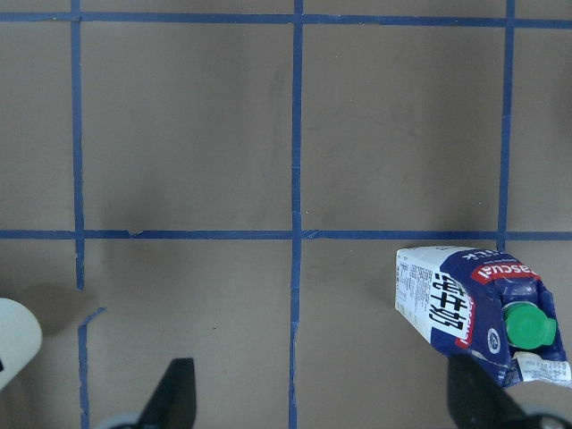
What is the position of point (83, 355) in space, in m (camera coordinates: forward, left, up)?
(0.475, 0.240, -0.166)

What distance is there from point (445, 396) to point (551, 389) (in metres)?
0.13

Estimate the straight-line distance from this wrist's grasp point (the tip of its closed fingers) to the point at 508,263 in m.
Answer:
0.23

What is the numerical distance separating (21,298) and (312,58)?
16.77 inches

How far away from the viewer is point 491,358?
0.977 feet

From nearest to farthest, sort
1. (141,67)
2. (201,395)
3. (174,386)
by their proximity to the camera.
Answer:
1. (174,386)
2. (141,67)
3. (201,395)

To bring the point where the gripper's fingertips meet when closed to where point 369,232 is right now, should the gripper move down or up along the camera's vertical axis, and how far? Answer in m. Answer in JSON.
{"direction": "up", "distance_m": 0.036}

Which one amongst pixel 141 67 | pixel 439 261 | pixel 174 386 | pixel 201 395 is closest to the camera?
pixel 174 386

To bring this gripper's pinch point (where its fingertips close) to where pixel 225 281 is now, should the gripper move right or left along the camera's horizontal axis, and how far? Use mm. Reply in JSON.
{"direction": "left", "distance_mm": 86}

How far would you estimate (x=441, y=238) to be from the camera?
1.557ft

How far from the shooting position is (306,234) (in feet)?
1.54

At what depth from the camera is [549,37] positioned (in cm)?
45.9

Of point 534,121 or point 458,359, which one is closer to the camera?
point 458,359

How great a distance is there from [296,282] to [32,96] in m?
0.36

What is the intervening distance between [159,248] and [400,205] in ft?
0.91

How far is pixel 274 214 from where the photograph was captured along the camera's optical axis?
46.8cm

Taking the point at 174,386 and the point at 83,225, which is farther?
the point at 83,225

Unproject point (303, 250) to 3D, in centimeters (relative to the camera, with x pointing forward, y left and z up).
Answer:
(47.2, -1.4, -4.5)

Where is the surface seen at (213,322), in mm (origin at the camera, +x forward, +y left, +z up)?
(476, 90, -127)

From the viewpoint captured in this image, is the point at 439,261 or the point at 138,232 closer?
the point at 439,261

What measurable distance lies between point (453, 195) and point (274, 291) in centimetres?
23.2

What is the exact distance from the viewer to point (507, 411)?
0.361 feet

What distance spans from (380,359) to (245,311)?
0.17 metres

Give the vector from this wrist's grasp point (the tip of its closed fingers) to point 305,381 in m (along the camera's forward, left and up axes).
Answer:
(0.324, -0.005, -0.139)

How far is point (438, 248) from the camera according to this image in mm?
412

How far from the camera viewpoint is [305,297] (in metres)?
0.48

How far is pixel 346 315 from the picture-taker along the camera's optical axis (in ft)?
1.57
